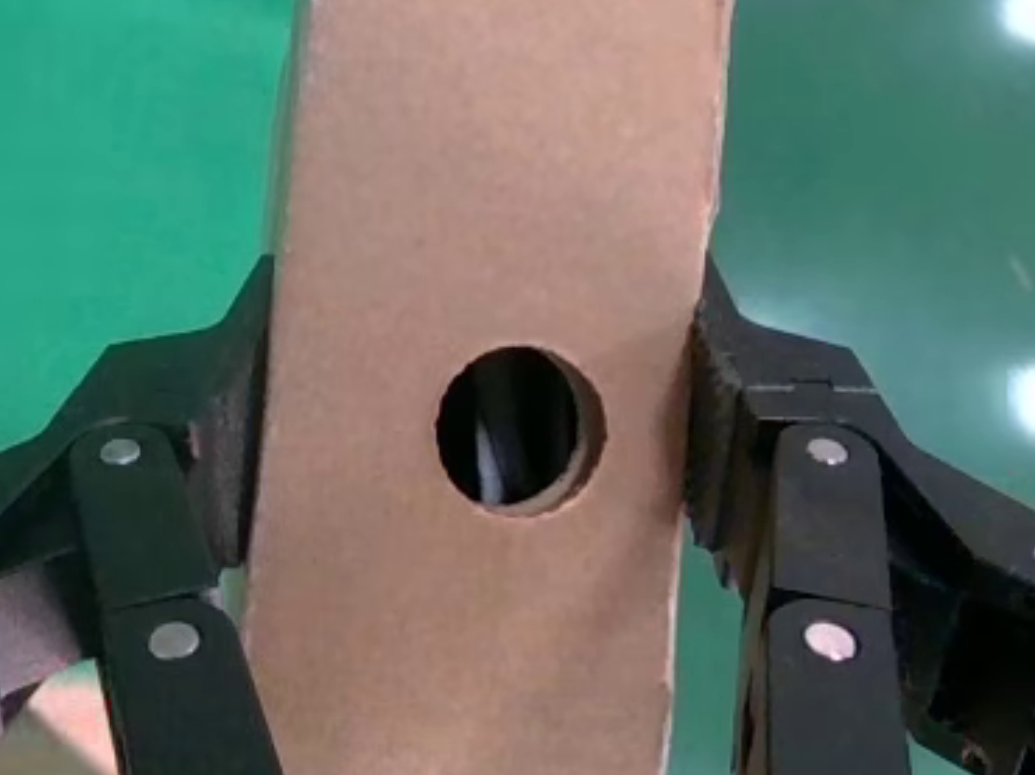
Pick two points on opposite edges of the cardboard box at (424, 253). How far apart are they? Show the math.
Physical size ≈ 5.0 cm
Endpoints: (276, 240), (699, 278)
Apparent size = √((699 - 276)² + (278 - 240)²) = 425 px
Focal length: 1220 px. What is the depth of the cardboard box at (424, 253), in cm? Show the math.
Depth = focal length × physical size / apparent size = 1220 × 5.0 / 425 = 14.4 cm
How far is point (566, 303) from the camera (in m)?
0.142
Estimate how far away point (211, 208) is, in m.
0.624
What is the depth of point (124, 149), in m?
0.607
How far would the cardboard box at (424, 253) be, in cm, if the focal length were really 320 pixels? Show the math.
Depth = focal length × physical size / apparent size = 320 × 5.0 / 425 = 3.8 cm
